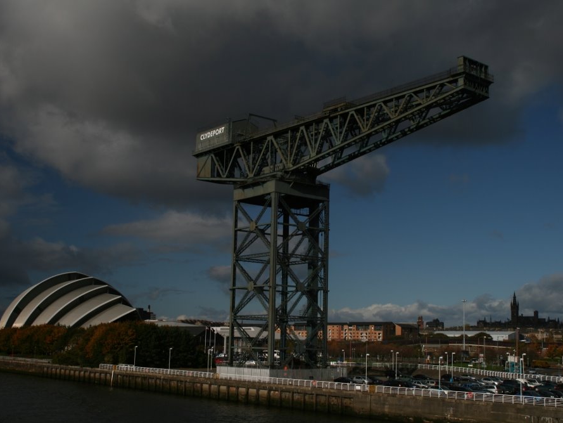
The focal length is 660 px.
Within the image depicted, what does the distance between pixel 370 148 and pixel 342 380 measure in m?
22.1

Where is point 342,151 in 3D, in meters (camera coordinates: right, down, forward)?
(5.64, -5.59, 61.13)

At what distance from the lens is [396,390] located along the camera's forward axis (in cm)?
5048

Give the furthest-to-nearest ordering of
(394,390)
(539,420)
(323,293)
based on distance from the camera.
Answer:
(323,293)
(394,390)
(539,420)

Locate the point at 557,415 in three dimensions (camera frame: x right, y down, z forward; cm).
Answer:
(1715, 1266, 4067)

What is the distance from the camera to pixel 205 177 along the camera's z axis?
70.1 meters

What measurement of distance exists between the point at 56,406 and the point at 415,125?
40.0m

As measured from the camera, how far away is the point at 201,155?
71.4 meters

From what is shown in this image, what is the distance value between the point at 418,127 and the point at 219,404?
30367mm

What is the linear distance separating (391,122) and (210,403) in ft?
98.7

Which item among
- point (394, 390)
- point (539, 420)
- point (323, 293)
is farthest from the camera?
point (323, 293)

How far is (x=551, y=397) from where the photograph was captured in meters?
42.0

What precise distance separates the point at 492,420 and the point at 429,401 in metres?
4.88

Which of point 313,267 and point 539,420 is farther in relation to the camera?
point 313,267

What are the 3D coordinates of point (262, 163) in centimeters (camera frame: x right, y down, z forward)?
(-192, -482, 6692)

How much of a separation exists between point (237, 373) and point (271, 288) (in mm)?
9757

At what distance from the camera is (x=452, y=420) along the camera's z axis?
1760 inches

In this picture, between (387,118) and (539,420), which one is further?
(387,118)

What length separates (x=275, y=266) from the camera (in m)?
61.6

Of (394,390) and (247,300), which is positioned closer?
(394,390)

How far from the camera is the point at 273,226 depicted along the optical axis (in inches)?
2449

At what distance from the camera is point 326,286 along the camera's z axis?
2519 inches

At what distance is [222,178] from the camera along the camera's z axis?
68.9m
